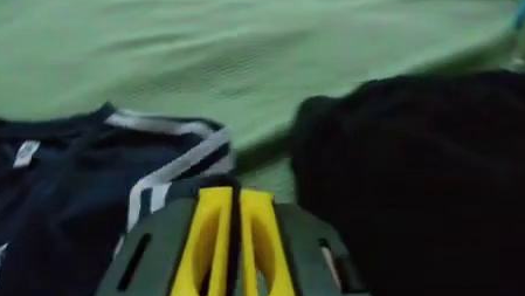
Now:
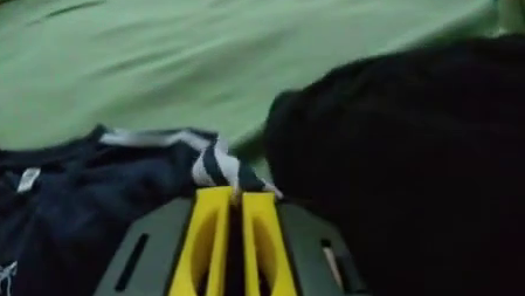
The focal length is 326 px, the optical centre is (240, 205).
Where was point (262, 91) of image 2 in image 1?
[277, 90]
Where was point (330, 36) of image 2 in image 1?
[350, 42]
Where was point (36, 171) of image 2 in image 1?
[35, 146]
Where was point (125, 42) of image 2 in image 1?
[138, 19]
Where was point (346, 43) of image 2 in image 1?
[366, 52]
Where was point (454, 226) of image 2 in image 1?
[469, 258]
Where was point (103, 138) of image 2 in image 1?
[110, 119]
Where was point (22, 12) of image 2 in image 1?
out of view
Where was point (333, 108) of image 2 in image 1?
[364, 124]
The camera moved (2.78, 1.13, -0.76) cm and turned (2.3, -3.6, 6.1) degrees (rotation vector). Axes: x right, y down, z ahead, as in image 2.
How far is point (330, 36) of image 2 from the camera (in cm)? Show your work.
Match in image 1: (350, 42)
Lens distortion: too large to triangulate
Depth: about 41.7 cm
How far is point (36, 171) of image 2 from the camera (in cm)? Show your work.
Match in image 1: (35, 146)
Lens distortion: too large to triangulate
Depth: about 35.3 cm
